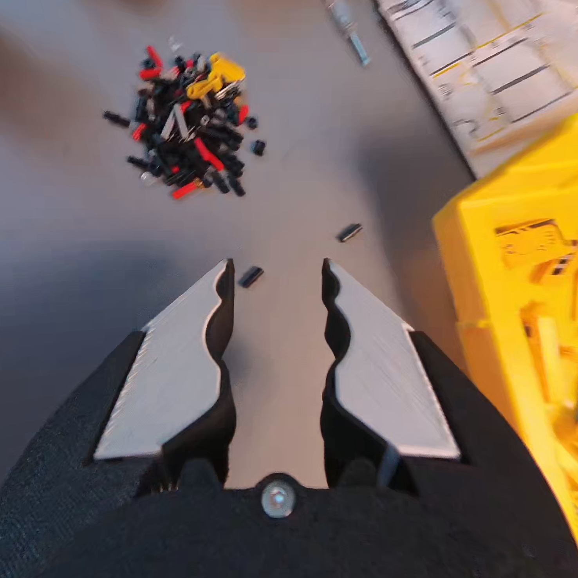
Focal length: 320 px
- Depth estimate for the spot at pixel (312, 383), please.
1) 90 mm
2) 132 mm
3) 194 mm
- 3
- Depth estimate for the spot at pixel (180, 10), please.
1) 475 mm
2) 959 mm
3) 117 mm
4) 236 mm
- 4
- Depth estimate for the spot at pixel (296, 275), please.
1) 362 mm
2) 205 mm
- 2
- Depth estimate for the spot at pixel (234, 28), please.
1) 235 mm
2) 123 mm
3) 64 mm
- 1
- Depth estimate for the spot at pixel (419, 258), please.
1) 210 mm
2) 52 mm
3) 104 mm
- 1
- Depth estimate for the spot at pixel (426, 385), please.
1) 76 mm
2) 19 mm
3) 38 mm
- 1
